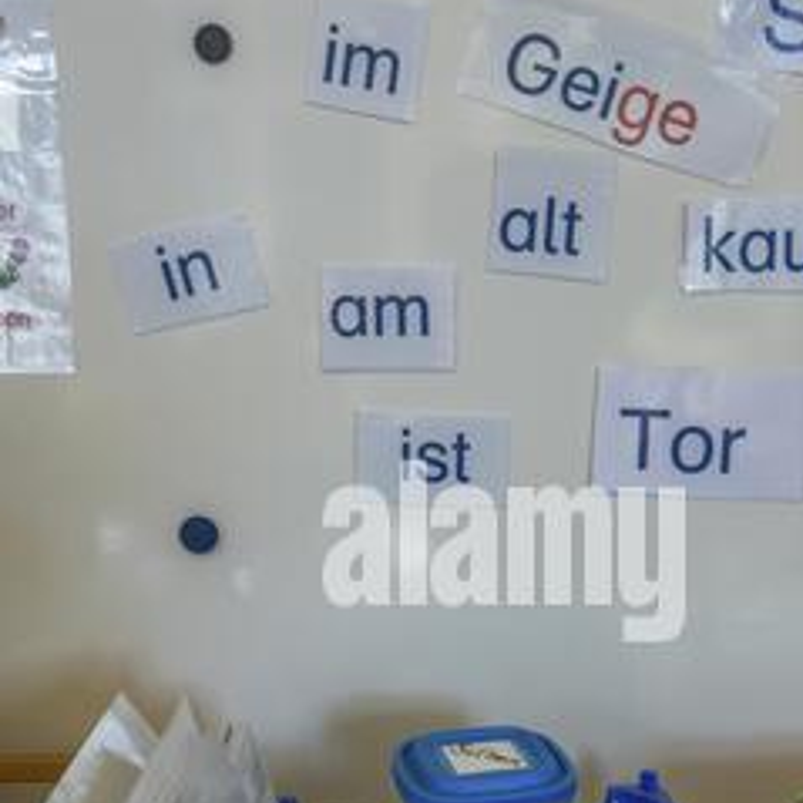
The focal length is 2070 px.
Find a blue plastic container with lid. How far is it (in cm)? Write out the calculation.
Location: (482, 774)
Opposite edges: (394, 774), (576, 774)
Size in the image = 576 - 394 = 182 px
Actual size ≈ 11.2 cm
Distance = focal length · actual size / size in the image = 2070 · 11.2 / 182 = 127.4 cm
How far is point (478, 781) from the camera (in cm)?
126.7
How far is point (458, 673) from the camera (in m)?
1.444
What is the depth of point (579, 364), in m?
1.385
